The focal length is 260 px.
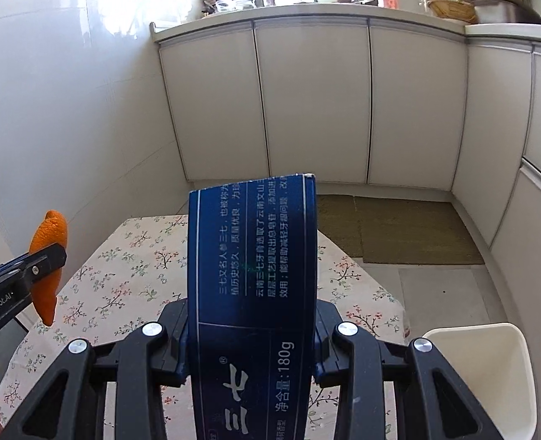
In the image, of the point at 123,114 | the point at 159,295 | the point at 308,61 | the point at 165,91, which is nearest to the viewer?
the point at 159,295

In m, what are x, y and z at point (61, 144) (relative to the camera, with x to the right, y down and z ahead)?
(-0.538, -0.196, 0.480)

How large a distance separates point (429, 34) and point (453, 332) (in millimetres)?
914

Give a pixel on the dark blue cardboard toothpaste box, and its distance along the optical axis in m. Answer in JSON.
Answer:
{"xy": [251, 275], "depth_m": 0.080}

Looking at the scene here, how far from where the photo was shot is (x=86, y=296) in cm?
37.6

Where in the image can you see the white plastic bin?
[501,383]

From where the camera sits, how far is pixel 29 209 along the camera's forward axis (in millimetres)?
403

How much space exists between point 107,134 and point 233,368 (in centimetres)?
81.1

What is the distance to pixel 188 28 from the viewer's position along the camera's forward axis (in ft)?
2.388

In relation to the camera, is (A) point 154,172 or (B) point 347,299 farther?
(A) point 154,172

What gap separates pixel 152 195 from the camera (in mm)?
913

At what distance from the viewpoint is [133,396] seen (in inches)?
1.78

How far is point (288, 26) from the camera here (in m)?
0.697

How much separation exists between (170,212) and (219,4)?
3.264 feet

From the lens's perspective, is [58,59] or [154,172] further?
[154,172]

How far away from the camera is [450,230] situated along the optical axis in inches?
32.83

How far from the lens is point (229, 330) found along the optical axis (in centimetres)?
8.0

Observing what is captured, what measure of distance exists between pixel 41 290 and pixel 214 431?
150 mm

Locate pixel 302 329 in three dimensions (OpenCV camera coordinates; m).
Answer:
(0.011, 0.035, 0.077)
